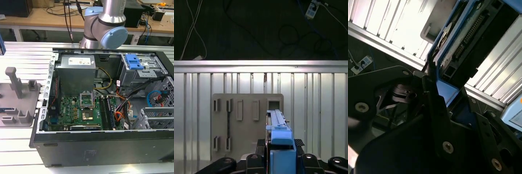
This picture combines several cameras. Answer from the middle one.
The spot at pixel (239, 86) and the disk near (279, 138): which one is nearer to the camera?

the disk near (279, 138)

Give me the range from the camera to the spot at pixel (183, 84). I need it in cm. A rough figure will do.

approx. 47cm

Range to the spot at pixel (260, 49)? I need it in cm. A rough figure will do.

approx. 130cm

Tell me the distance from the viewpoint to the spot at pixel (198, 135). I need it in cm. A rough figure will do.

approx. 47cm

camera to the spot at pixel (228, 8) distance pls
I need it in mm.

approx. 1307mm

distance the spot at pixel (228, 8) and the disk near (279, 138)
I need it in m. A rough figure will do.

approx. 1.41m

